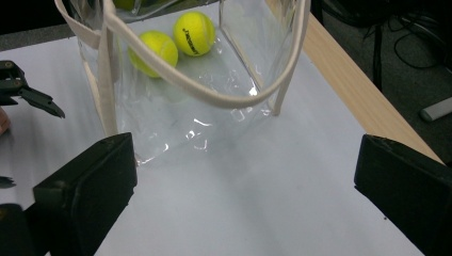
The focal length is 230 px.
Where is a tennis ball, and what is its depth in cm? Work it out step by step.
Position in the image: (193, 29)
Edges: (174, 34), (214, 34)
Apparent size = 214 - 174 = 40 px
Actual size ≈ 6.5 cm
Depth = focal length × actual size / apparent size = 230 × 6.5 / 40 = 37.4 cm
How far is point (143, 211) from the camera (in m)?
0.281
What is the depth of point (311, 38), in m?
0.456
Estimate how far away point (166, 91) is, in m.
0.359
